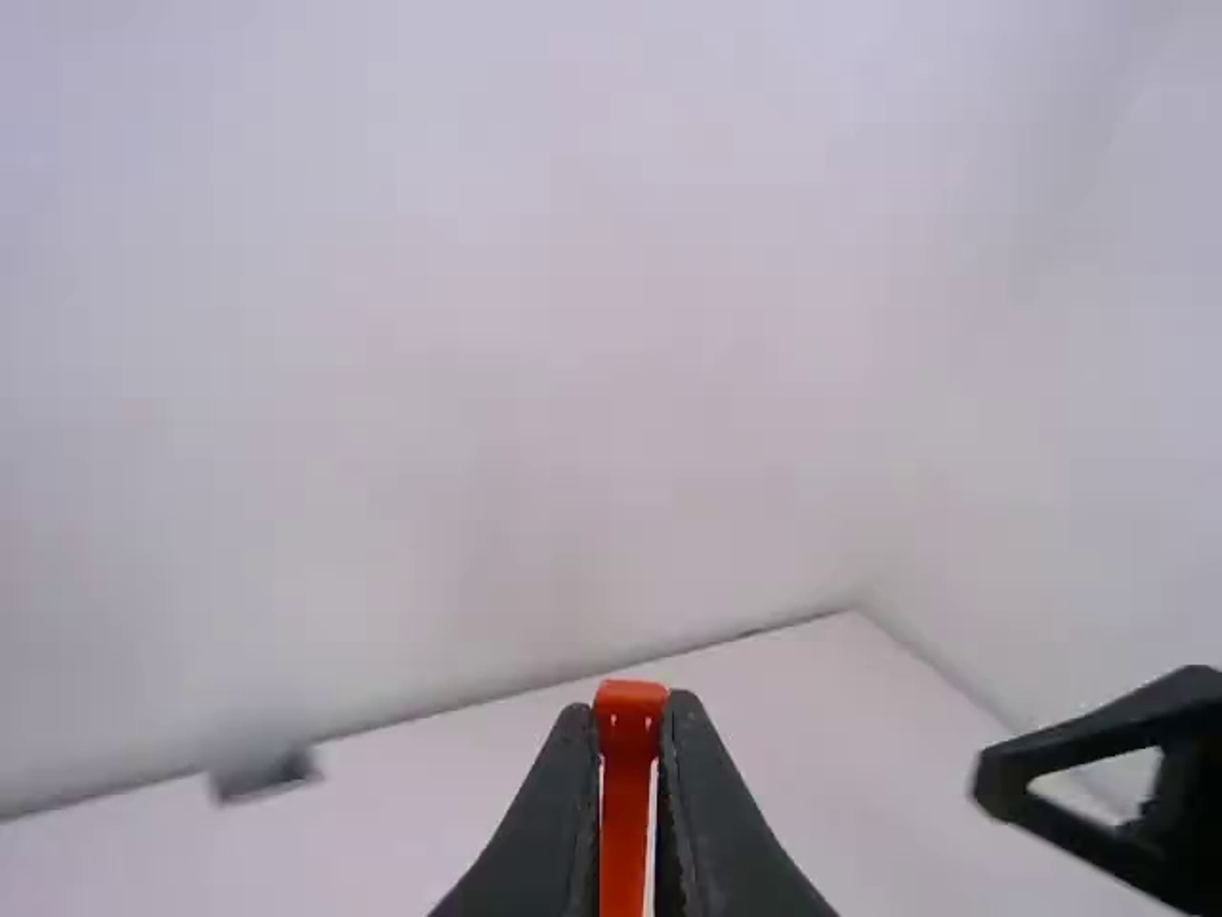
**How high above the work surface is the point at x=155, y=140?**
It's 36.7 centimetres up.

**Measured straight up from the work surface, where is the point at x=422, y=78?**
Its height is 43.0 centimetres.

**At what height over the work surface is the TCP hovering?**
I'd estimate 36.5 centimetres.

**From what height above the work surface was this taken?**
It's 42.7 centimetres up.

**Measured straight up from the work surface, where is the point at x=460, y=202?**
Its height is 37.8 centimetres.

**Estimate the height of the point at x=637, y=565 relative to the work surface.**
It's 11.4 centimetres up.

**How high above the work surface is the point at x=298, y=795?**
It's 0.0 centimetres up.

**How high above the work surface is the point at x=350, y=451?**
It's 22.1 centimetres up.

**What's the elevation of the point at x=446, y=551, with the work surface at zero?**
Its height is 14.4 centimetres.

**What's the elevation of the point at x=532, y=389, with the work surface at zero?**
It's 27.4 centimetres up.

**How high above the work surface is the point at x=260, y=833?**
It's 0.0 centimetres up.

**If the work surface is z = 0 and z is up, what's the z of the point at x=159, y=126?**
It's 37.3 centimetres up.

